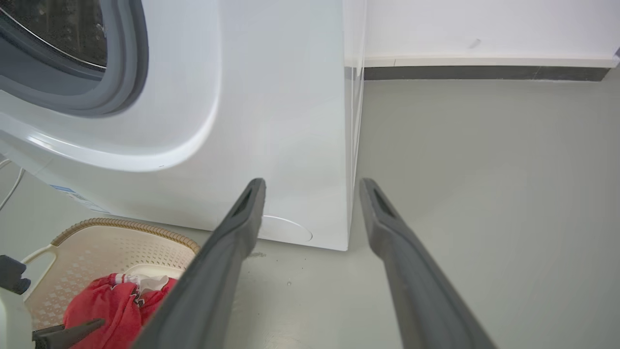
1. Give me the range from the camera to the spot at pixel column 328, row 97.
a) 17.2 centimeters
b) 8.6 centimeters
a
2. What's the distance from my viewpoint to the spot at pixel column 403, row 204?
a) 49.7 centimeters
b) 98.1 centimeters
a
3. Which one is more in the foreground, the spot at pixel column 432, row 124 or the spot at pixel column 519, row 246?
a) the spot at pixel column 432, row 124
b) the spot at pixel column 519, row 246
b
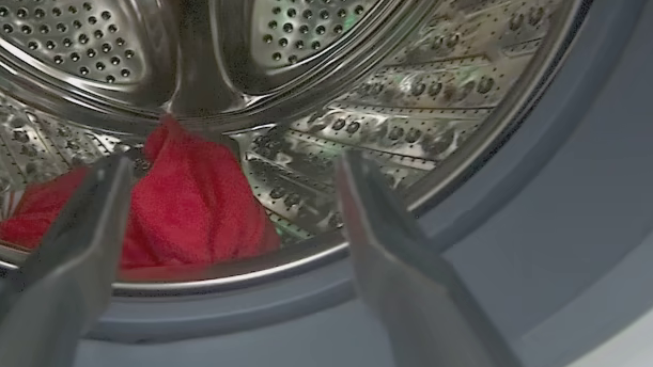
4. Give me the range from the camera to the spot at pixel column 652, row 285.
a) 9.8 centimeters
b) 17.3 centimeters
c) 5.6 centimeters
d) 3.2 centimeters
b
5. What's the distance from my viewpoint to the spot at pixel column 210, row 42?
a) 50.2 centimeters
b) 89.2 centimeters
a
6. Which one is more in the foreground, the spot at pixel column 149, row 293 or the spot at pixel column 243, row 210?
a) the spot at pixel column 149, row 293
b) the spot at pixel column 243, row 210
a
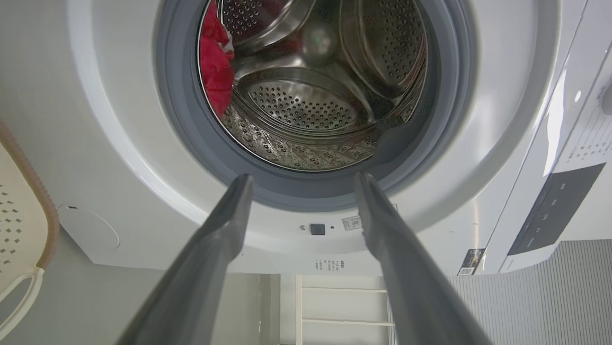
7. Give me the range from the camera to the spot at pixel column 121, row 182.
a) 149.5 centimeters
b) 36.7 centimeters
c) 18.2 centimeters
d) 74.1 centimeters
b
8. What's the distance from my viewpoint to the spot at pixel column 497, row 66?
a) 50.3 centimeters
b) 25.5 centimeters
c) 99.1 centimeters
b
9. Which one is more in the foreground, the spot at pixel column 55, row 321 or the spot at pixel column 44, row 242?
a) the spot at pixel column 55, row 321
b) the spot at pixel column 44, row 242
b
